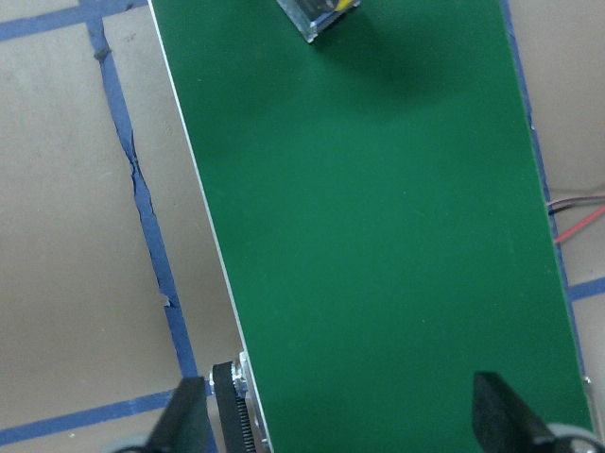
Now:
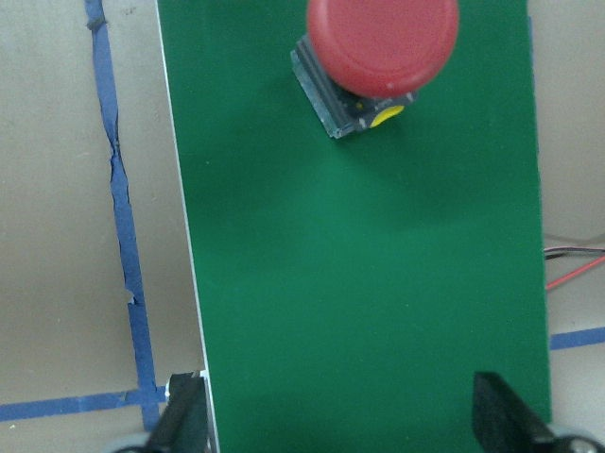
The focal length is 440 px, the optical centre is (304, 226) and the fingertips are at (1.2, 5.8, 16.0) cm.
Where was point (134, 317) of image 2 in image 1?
[172, 319]
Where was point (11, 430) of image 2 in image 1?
[71, 439]
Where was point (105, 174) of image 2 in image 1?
[128, 189]
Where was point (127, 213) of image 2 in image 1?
[153, 223]
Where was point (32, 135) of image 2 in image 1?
[58, 163]
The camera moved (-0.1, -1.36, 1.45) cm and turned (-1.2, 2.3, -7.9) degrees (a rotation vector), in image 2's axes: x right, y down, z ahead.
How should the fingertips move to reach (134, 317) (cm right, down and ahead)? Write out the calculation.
In image 1: (172, 319)
Lens distortion: small
Without the rotation = (172, 319) rotated by (1.2, -2.3, 7.9) degrees = (142, 290)
Shift in y = 290 - 317 = -27 px
Pixels from centre = 290 - 226 = 64 px
Depth = (focal length · move down - pixels from centre · move ahead) / shift = (440 · (-1.36) - 64 · 1.45) / (-27) = (-598.4 - 92.8) / (-27) = -691.2 / (-27) = 25.6 cm
Right of the camera = (x - centre x) · depth / focal length = (134 - 304) · 25.6 / 440 = -9.9 cm
Down from the camera = (y - centre y) · depth / focal length = (317 - 226) · 25.6 / 440 = 5.3 cm
From the fingertips = (right, down, depth) - fingertips = (-9.9, 5.3, 25.6) - (1.2, 5.8, 16.0) = (-11.1, -0.5, 9.6) cm
Between the fingers? no
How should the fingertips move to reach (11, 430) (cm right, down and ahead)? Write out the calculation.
In image 1: (71, 439)
Lens distortion: small
Without the rotation = (71, 439) rotated by (1.2, -2.3, 7.9) degrees = (23, 397)
Shift in y = 397 - 430 = -33 px
Pixels from centre = 397 - 226 = 171 px
Depth = (focal length · move down - pixels from centre · move ahead) / shift = (440 · (-1.36) - 171 · 1.45) / (-33) = (-598.4 - 247.95) / (-33) = -846.35 / (-33) = 25.6 cm
Right of the camera ≈ -17.2 cm
Down from the camera ≈ 12.0 cm
From the fingertips = (right, down, depth) - fingertips = (-17.2, 12.0, 25.6) - (1.2, 5.8, 16.0) = (-18.4, 6.2, 9.6) cm
Between the fingers? no
